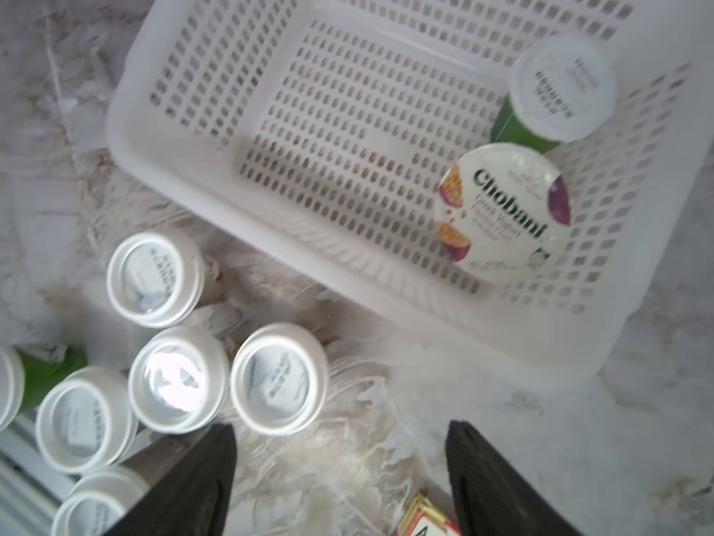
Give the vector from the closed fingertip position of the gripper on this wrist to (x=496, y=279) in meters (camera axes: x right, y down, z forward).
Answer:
(0.102, -0.043, 0.122)

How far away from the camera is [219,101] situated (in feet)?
0.861

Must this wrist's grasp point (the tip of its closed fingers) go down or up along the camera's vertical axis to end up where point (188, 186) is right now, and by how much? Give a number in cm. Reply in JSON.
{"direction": "up", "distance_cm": 10.1}

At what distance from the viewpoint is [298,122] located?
0.296m

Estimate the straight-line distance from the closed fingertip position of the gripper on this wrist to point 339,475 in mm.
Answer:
218

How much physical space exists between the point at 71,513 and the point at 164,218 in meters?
0.235

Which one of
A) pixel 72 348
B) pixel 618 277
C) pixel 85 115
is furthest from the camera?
pixel 85 115

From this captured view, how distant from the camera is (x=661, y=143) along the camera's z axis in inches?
7.16

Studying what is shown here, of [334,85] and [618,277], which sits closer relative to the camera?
[618,277]

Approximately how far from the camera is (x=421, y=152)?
0.935 ft

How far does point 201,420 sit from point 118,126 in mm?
201

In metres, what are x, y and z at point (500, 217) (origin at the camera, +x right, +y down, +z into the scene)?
(0.104, -0.034, 0.223)

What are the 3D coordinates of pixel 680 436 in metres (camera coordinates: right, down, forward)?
(0.265, 0.128, 0.260)

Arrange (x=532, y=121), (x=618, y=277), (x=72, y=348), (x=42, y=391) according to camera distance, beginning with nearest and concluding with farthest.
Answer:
(x=618, y=277)
(x=532, y=121)
(x=42, y=391)
(x=72, y=348)

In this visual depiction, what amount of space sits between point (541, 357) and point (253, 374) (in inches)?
7.33

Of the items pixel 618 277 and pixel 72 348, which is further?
pixel 72 348

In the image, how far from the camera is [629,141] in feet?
0.667

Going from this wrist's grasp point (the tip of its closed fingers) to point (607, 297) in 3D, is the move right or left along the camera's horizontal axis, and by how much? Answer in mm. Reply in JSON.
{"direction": "right", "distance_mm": 142}

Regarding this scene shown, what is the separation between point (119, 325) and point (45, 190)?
0.171 metres

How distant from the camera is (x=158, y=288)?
0.230 metres

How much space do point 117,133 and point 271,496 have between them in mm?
305

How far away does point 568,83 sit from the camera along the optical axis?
212 millimetres

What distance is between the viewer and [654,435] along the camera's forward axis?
261mm

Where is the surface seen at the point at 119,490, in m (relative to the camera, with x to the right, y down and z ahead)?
(-0.169, 0.147, 0.205)

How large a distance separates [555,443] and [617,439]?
1.92 inches

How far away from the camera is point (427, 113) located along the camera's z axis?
11.33 inches

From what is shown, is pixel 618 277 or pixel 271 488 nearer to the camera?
pixel 618 277
